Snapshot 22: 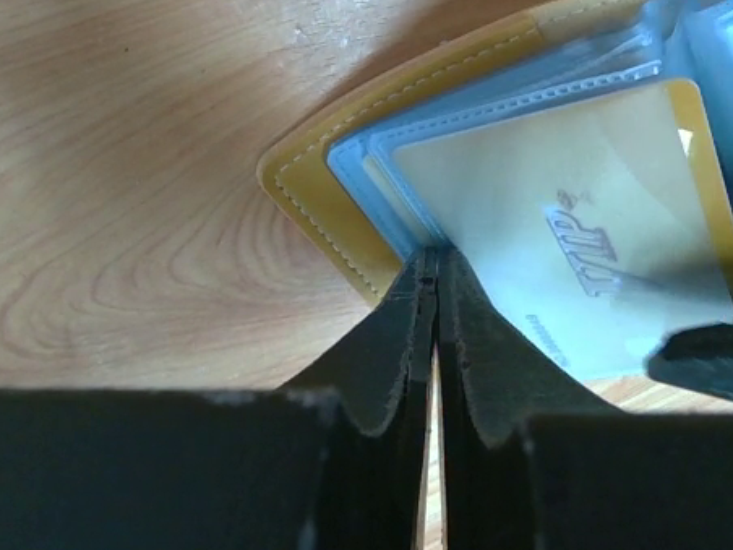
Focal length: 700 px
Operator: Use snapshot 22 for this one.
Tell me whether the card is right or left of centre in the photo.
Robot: Right.
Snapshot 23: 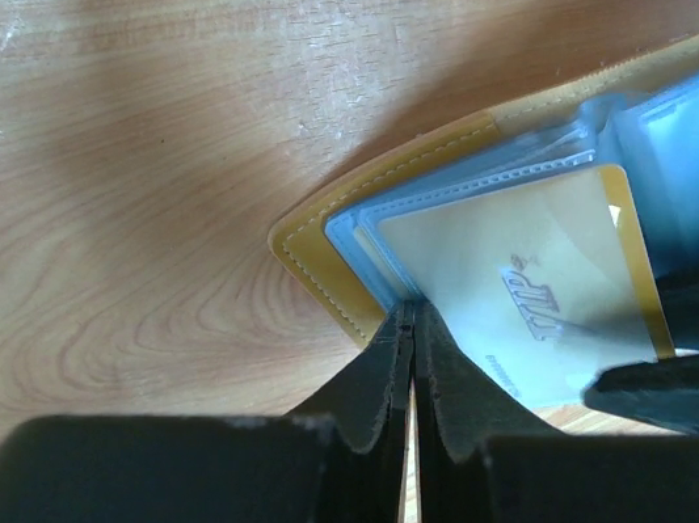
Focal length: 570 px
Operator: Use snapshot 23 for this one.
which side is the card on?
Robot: Right.
